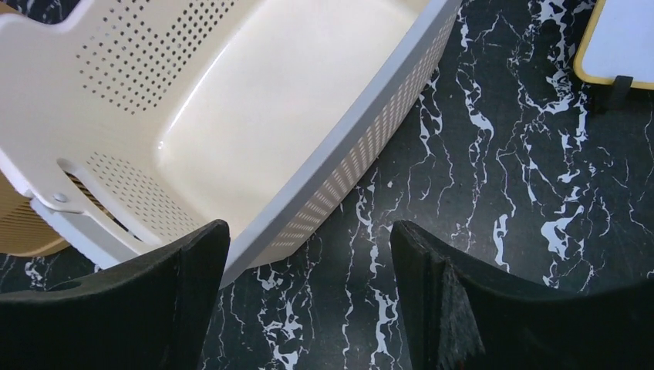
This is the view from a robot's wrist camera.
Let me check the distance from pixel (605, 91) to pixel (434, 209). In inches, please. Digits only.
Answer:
8.0
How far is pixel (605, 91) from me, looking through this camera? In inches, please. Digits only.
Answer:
13.0
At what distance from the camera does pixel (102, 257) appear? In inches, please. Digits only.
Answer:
8.0
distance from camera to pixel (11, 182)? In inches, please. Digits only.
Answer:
8.6
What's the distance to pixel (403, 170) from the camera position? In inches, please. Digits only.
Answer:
14.7
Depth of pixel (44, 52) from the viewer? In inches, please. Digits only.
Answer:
10.7
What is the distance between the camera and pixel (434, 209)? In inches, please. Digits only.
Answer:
14.2
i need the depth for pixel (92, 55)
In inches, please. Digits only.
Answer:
12.0
